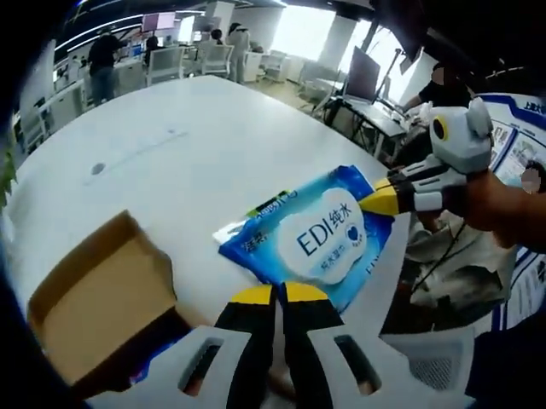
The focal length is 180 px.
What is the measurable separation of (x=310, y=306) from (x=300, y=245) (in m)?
0.06

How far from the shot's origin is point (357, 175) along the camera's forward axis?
19.3 centimetres

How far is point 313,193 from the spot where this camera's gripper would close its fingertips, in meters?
0.08

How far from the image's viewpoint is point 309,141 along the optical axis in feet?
1.62

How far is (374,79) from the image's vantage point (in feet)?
2.17

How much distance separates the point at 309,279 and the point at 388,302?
229 mm

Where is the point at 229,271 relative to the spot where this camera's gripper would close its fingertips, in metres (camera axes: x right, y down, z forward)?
(-0.063, 0.038, 0.091)

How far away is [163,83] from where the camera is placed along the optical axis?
2.039ft

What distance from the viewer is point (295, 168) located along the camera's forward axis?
389 mm

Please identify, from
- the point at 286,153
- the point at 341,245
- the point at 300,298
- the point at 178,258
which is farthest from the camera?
the point at 286,153

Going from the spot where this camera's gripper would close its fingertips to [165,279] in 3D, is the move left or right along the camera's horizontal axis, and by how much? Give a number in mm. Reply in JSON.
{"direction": "left", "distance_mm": 83}

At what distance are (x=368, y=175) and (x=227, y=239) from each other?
42.0cm

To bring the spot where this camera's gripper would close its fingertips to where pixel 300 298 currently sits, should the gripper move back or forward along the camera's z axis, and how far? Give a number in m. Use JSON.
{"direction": "back", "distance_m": 0.036}

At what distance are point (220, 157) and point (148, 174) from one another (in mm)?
155

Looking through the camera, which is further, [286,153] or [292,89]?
[292,89]

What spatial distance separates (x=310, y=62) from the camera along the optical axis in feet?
11.17

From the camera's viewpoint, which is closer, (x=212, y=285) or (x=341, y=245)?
(x=341, y=245)

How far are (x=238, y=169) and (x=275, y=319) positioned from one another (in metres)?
0.27

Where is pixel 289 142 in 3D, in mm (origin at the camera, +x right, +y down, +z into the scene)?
(26, -159, 456)

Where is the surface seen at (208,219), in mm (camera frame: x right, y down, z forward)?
(-107, 25, 255)

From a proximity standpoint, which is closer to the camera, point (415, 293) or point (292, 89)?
point (415, 293)

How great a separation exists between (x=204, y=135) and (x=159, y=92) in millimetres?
481

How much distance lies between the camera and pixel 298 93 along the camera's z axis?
2.22 m

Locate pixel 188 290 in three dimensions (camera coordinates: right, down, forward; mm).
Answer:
(-112, 107, 183)

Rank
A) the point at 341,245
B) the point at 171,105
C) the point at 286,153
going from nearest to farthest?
the point at 341,245 < the point at 286,153 < the point at 171,105

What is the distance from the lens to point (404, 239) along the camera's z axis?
34.1 centimetres

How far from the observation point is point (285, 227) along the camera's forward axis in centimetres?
13.6
